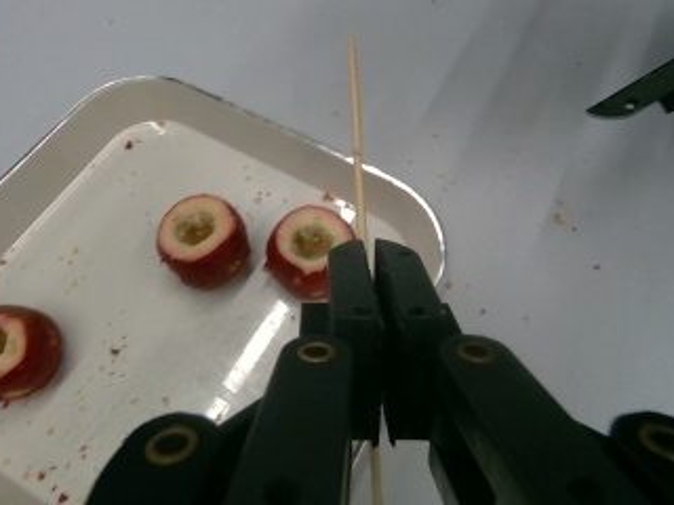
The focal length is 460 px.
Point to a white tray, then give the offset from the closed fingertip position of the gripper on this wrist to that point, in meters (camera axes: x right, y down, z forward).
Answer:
[11,198], offset (-0.122, -0.027, 0.045)

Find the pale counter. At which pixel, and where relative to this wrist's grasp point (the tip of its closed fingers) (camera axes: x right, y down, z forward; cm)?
[550, 158], offset (8.4, -4.7, 8.2)

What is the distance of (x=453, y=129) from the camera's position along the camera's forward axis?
0.657ft

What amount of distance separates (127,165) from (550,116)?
18.2cm

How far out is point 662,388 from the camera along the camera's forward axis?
15.6 cm

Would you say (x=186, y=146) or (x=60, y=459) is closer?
(x=60, y=459)

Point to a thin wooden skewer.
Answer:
[357,135]

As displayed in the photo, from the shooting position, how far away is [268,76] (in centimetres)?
20.8

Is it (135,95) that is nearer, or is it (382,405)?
(382,405)

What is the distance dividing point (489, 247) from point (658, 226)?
70mm

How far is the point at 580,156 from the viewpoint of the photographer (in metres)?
0.197

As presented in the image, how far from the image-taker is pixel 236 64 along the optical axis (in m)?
0.211

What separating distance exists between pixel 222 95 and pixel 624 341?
0.613 ft

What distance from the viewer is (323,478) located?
0.048 m

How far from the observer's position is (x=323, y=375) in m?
0.064

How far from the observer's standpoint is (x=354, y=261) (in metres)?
0.093

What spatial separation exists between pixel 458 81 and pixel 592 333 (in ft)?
0.405

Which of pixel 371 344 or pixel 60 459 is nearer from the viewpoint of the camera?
pixel 371 344

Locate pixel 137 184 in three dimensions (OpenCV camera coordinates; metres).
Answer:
(-0.078, -0.027, 0.176)

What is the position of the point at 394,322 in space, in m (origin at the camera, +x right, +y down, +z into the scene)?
(0.010, 0.012, 0.078)
